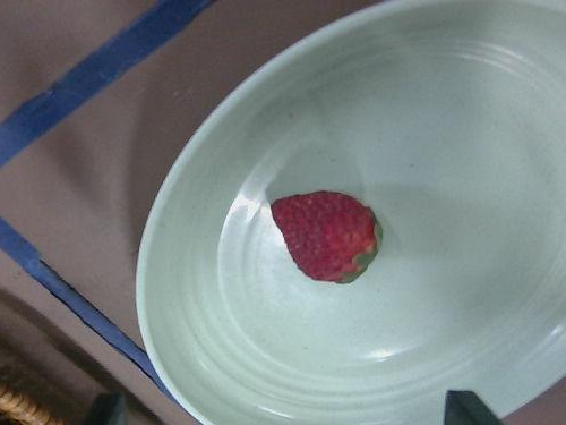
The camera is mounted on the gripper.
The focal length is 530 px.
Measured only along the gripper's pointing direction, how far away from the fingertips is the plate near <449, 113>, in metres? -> 0.033 metres
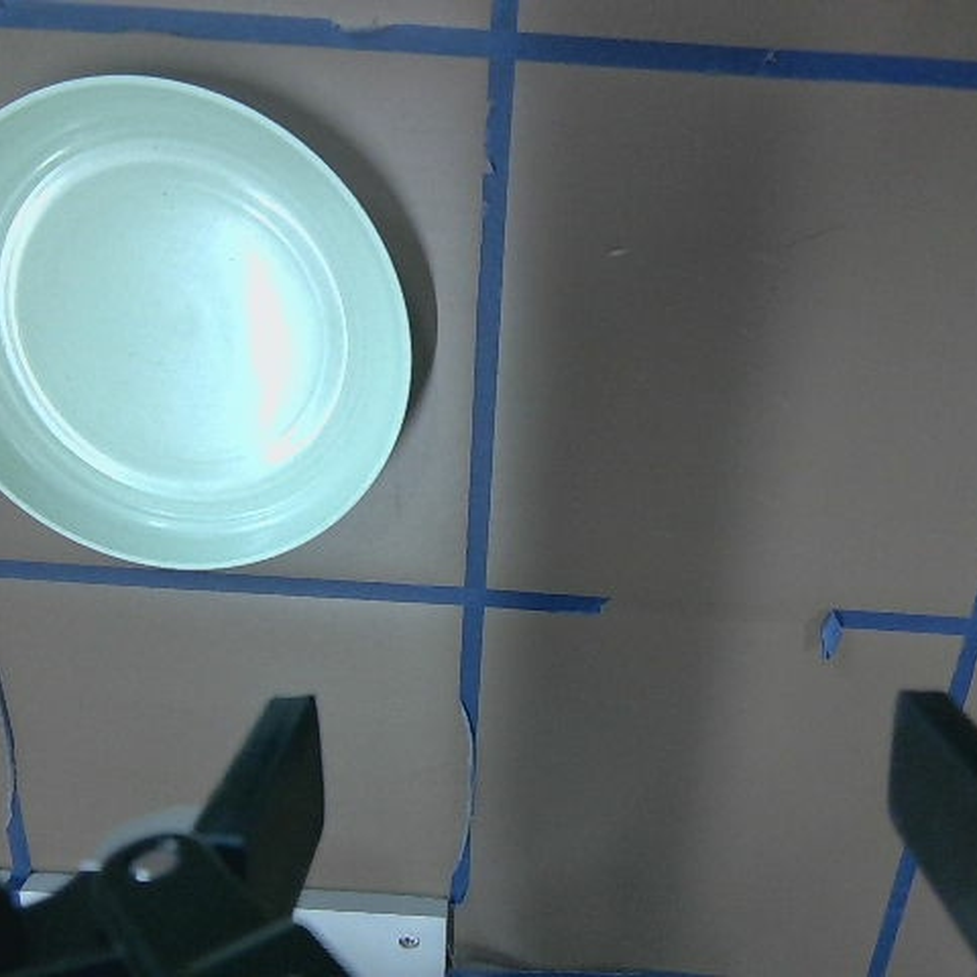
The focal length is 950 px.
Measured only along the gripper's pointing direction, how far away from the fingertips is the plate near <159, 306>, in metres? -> 0.243 metres
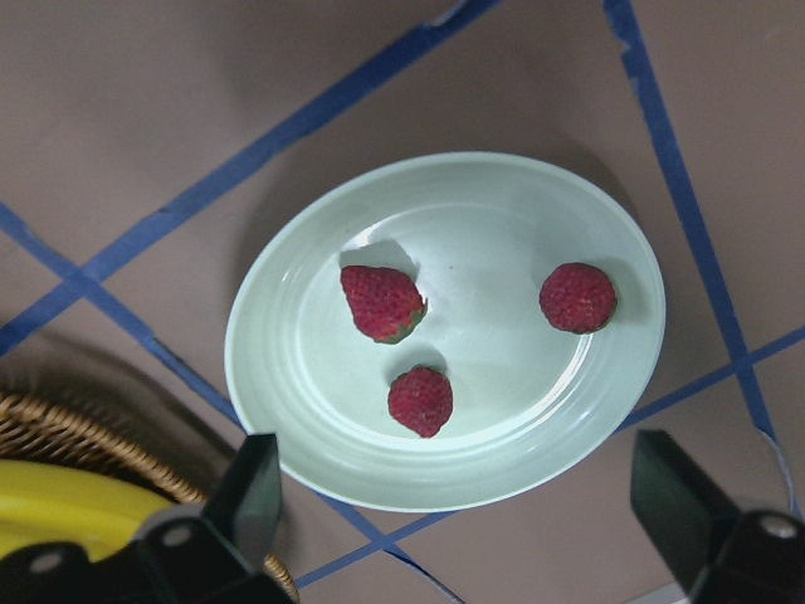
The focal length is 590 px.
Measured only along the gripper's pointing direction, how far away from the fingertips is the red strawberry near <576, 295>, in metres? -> 0.095 metres
